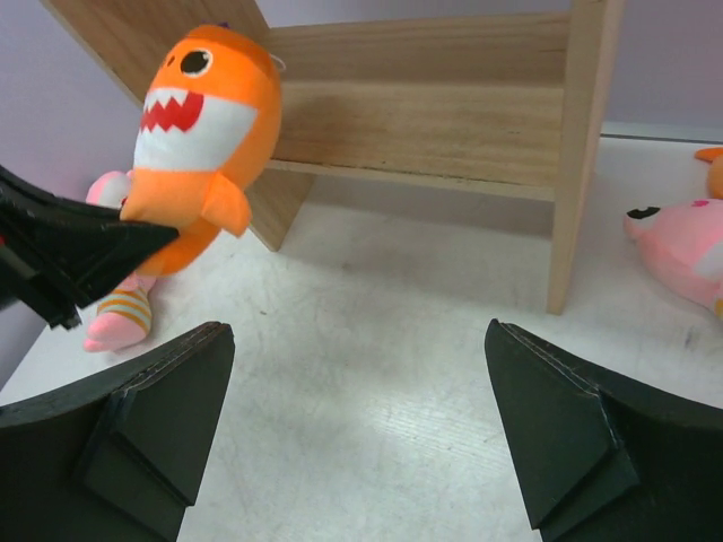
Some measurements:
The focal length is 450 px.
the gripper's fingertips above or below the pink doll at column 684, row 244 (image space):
below
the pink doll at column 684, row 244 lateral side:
right
